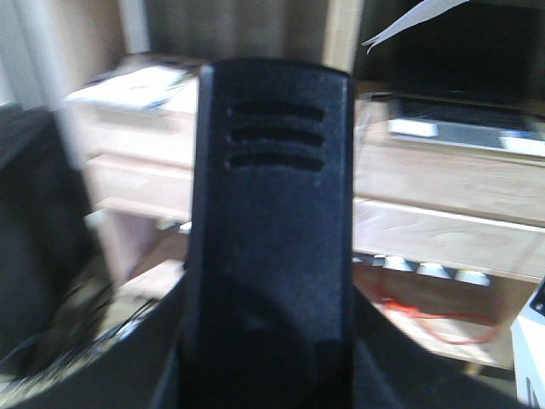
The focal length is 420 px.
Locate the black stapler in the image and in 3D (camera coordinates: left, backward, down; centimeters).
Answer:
(270,171), at (-0.2, -9.2, -0.3)

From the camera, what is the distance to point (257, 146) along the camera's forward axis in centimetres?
9.4

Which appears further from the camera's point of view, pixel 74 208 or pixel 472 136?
pixel 74 208

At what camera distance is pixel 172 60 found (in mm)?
1118

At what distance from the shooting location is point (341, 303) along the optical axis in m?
0.085

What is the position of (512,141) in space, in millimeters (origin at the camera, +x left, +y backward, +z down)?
(-499, -834, -87)

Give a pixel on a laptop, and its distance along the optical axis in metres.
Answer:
(463, 128), 0.864 metres

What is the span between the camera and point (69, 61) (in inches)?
36.36

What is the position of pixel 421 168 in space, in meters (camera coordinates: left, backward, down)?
(-0.331, -0.867, -0.034)

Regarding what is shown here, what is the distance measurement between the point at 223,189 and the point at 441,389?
0.178 feet

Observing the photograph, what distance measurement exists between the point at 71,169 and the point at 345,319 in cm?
143.2

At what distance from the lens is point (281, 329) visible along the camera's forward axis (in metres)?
0.084

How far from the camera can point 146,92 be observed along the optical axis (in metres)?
0.955

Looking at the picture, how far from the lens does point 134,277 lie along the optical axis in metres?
1.387

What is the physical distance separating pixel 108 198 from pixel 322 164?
44.67 inches

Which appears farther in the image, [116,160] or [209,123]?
[116,160]

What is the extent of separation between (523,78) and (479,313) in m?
0.667

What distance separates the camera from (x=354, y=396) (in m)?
0.073

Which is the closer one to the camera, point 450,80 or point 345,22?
point 345,22
